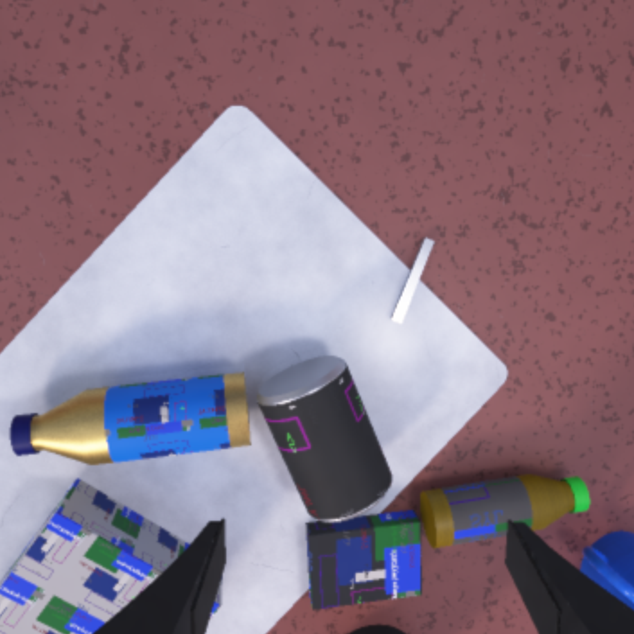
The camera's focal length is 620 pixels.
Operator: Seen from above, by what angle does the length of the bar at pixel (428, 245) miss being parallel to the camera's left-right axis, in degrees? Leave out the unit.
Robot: 69
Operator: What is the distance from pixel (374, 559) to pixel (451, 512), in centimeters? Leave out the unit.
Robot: 7.9
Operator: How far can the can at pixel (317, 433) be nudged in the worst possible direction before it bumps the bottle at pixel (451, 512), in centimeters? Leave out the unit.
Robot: 4.4
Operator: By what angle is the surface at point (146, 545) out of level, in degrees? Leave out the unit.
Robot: 90
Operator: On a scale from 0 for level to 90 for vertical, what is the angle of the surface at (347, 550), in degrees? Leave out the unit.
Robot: 0
